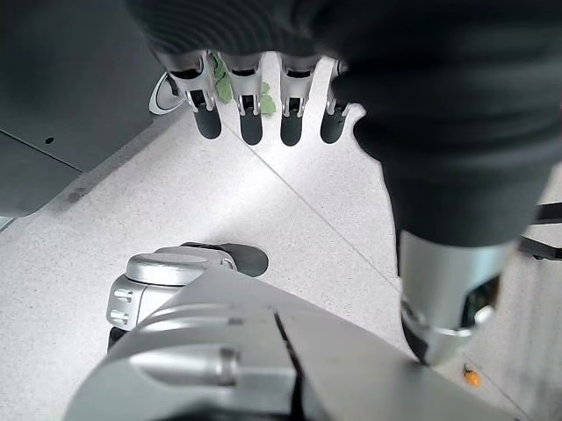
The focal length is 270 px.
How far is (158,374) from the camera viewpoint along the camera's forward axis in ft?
0.244

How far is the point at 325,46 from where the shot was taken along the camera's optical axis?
6.2 cm

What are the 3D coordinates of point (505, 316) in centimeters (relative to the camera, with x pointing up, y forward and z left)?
(-26.4, 80.9, -64.0)

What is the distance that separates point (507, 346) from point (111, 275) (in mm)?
1055

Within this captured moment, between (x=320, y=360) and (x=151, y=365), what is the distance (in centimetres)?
4.7

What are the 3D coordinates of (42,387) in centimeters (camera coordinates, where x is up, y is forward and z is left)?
(-32.5, 55.0, 49.2)

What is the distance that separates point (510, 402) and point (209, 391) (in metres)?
1.035

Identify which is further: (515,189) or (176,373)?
(176,373)

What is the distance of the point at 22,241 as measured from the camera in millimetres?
587

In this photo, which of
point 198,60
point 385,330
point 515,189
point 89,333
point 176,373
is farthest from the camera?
point 385,330

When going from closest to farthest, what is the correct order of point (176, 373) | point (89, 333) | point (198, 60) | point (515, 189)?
point (515, 189), point (176, 373), point (198, 60), point (89, 333)

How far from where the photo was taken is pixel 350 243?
74.5 cm

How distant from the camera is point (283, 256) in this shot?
69.7 cm

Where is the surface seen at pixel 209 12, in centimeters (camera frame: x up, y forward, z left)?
(5.2, 6.7, 1.9)

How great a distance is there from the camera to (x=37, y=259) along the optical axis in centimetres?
58.7

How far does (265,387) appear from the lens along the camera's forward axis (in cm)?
7.3

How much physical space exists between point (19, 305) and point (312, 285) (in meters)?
0.629

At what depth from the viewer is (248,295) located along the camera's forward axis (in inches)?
5.51

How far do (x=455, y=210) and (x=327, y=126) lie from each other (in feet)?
0.400

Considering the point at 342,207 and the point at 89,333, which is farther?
the point at 342,207

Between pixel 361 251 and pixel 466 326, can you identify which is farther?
pixel 361 251

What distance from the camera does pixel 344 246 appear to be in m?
0.739
